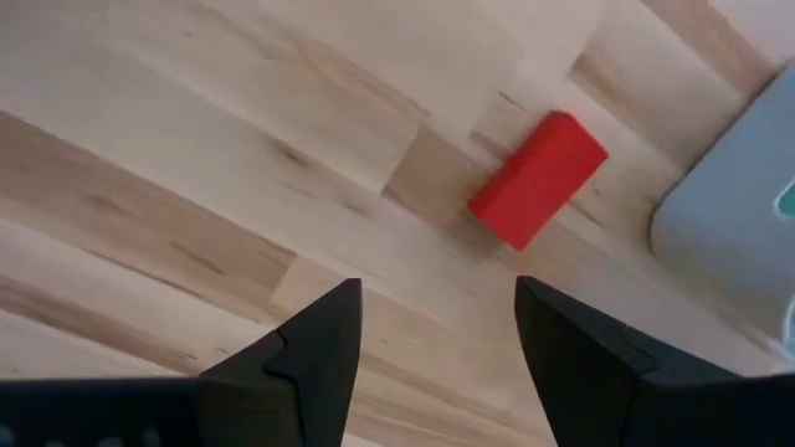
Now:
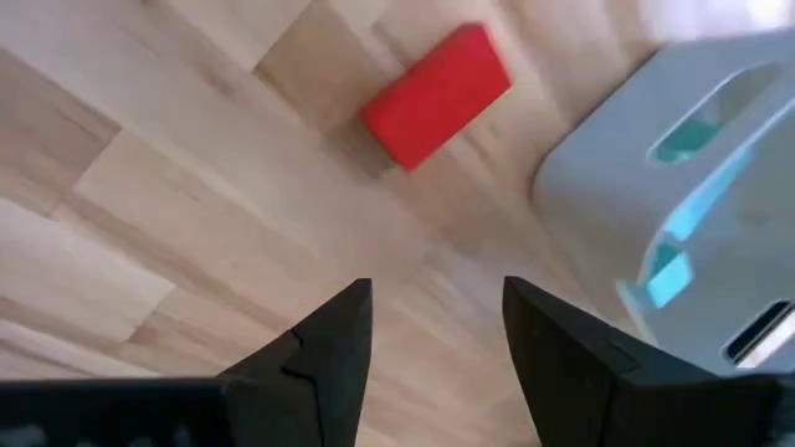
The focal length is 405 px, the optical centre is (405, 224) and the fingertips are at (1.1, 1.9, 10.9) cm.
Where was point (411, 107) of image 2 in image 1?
[513, 197]
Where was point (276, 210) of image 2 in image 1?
[411, 295]
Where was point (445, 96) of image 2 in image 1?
[543, 181]
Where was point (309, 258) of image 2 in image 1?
[442, 331]
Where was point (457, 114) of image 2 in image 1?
[558, 191]
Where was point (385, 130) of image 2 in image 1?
[492, 216]
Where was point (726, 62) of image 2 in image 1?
out of view
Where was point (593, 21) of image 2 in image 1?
[689, 70]
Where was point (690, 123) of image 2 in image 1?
out of view
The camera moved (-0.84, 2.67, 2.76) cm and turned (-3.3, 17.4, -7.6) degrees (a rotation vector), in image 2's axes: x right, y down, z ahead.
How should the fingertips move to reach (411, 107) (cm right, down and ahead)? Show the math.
In image 1: (513, 197)
Lens distortion: small
With the camera's turn undone = (513, 197) rotated by (3.3, -17.4, 7.6) degrees = (392, 181)
Disparity in y = 181 - 107 = 74 px
Pixels from centre = 181 - 224 = -43 px
Depth = (focal length * move down - pixels from centre * move ahead) / disparity = (405 * 2.67 - (-43) * 2.76) / 74 = (1081.35 - (-118.68)) / 74 = 1200.03 / 74 = 16.2 cm
Right of the camera = (x - centre x) * depth / focal length = (411 - 405) * 16.2 / 405 = 0.2 cm
Down from the camera = (y - centre y) * depth / focal length = (107 - 224) * 16.2 / 405 = -4.7 cm
Offset = (right, down, depth) - fingertips = (0.2, -4.7, 16.2) - (1.1, 1.9, 10.9) = (-0.9, -6.6, 5.3) cm
Would the fingertips close on that exact spot? no
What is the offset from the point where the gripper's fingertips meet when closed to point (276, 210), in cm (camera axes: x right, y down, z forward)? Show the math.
In image 1: (411, 295)
Lens distortion: small
With the camera's turn undone = (411, 295) rotated by (3.3, -17.4, 7.6) degrees = (277, 266)
Disparity in y = 266 - 210 = 56 px
Pixels from centre = 266 - 224 = 42 px
Depth = (focal length * move down - pixels from centre * move ahead) / disparity = (405 * 2.67 - 42 * 2.76) / 56 = (1081.35 - 115.92) / 56 = 965.43 / 56 = 17.2 cm
Right of the camera = (x - centre x) * depth / focal length = (276 - 405) * 17.2 / 405 = -5.5 cm
Down from the camera = (y - centre y) * depth / focal length = (210 - 224) * 17.2 / 405 = -0.6 cm
Offset = (right, down, depth) - fingertips = (-5.5, -0.6, 17.2) - (1.1, 1.9, 10.9) = (-6.6, -2.5, 6.3) cm
Would the fingertips close on that exact spot? no
